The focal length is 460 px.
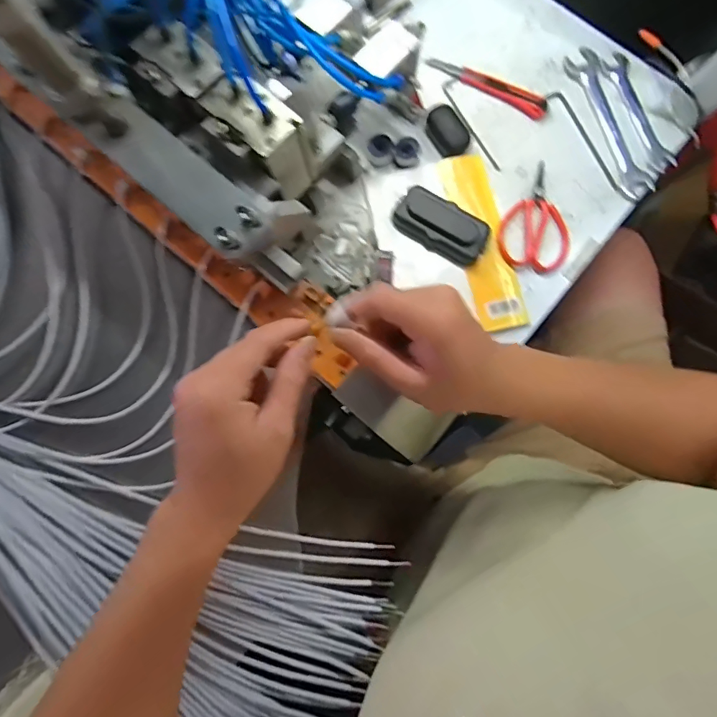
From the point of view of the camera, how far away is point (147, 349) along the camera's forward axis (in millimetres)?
393

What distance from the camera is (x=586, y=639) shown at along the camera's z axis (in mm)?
247

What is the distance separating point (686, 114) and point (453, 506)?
0.509 m

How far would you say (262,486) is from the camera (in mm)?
283

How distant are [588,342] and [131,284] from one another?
557mm

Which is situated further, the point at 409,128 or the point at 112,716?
the point at 409,128

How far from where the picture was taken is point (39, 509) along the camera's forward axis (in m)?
0.369

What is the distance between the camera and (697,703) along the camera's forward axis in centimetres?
20.0

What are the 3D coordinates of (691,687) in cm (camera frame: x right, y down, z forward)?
(13.8, 13.3, 20.5)

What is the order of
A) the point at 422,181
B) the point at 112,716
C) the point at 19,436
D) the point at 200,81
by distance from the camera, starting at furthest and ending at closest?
the point at 422,181, the point at 19,436, the point at 200,81, the point at 112,716

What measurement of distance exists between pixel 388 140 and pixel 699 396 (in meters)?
0.387

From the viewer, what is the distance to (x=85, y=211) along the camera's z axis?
401 mm

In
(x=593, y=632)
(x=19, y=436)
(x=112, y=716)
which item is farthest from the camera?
(x=19, y=436)

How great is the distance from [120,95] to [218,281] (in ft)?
0.492

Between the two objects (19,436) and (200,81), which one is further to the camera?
(19,436)

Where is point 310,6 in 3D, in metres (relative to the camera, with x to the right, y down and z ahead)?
(-0.050, -0.370, 0.446)

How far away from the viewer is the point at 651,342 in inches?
23.50

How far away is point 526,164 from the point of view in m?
0.516

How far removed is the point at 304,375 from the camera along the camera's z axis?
1.004ft

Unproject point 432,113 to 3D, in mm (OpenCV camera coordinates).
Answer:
(87, -287, 506)

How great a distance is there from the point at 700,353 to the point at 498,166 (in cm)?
63.4

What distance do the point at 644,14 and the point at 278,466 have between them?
1615mm
